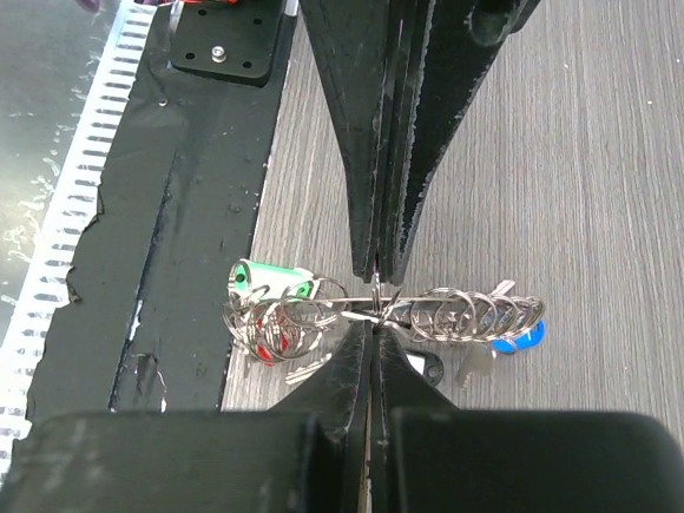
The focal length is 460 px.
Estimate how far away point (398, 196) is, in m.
0.114
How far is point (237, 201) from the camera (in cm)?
30.2
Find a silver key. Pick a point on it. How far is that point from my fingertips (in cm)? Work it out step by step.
Where the fingertips would meet: at (370, 338), depth ≈ 14.9 cm
Silver key: at (478, 360), depth ≈ 28.9 cm
Ahead = object depth − fingertip depth = 28.9 − 14.9 = 14.0 cm
Right of the fingertips ≈ 6.5 cm
Down from the fingertips ≈ 3.1 cm
Straight-line distance = √(ahead² + right² + down²) = √(14.0² + 6.5² + 3.1²) = 15.7 cm
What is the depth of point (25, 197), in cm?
28.8
